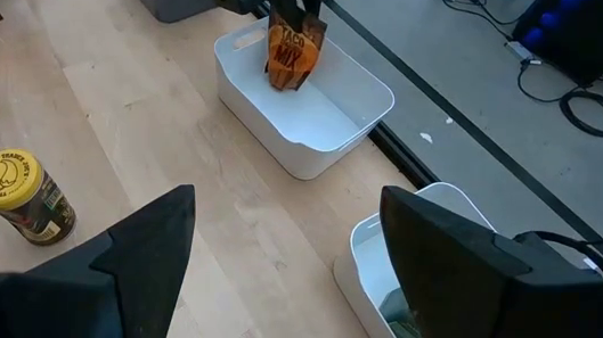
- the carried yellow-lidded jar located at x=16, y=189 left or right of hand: left
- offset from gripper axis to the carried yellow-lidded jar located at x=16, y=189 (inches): left 8; down 3
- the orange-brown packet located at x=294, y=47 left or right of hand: right
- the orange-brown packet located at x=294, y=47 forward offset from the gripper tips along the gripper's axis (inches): 14
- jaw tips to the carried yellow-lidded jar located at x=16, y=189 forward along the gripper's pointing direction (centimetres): 15
